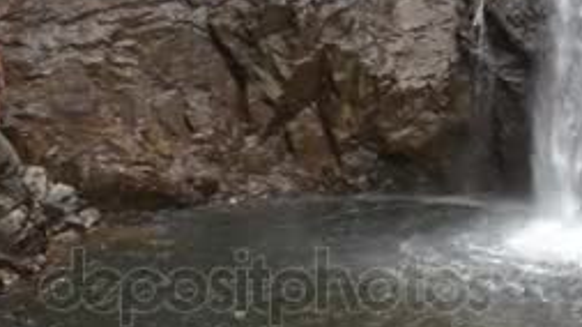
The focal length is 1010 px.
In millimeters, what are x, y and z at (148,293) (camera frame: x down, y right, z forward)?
(1493, -1642, 11567)

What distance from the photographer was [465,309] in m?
10.7

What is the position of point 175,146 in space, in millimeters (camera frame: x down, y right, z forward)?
(-280, -1855, 16161)

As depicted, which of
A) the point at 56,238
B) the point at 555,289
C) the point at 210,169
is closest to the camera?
the point at 555,289

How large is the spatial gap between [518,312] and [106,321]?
14.2 ft

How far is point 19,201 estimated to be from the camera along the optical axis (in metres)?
12.7

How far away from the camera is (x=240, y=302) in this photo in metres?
11.2

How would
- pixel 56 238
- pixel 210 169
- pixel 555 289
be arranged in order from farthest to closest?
pixel 210 169 → pixel 56 238 → pixel 555 289

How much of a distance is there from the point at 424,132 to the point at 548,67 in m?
2.22

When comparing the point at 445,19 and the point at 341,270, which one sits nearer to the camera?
the point at 341,270

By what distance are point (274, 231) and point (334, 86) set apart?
3.41m

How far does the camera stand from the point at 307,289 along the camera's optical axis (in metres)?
11.6

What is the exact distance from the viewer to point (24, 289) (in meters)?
11.8

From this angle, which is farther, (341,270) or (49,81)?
(49,81)

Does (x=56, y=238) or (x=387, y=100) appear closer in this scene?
(x=56, y=238)

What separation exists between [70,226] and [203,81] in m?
3.66

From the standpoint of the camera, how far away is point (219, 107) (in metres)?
16.5

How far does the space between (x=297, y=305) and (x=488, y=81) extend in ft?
22.7

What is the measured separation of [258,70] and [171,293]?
5.98m

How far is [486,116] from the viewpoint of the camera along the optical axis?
16.5 m

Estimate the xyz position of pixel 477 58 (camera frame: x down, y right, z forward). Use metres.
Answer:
(-1.72, 3.06, 16.58)

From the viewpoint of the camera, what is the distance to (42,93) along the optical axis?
15.7 m

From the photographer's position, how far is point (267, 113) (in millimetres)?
16685
